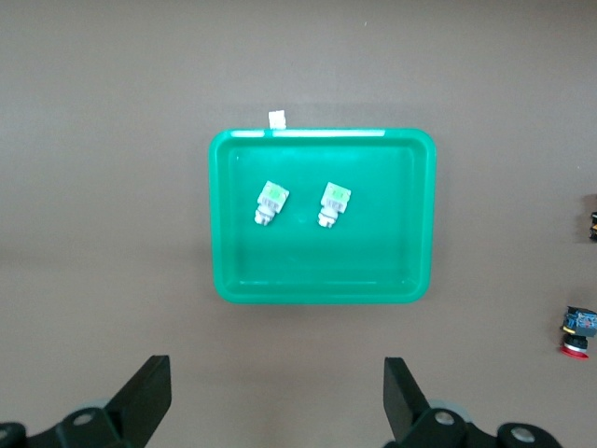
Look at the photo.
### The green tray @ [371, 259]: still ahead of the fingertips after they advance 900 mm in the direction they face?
No.

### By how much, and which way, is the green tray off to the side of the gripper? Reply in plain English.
The horizontal offset in the image from the tool tip to the green tray is 123 mm right.

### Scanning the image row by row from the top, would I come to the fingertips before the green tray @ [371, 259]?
No.

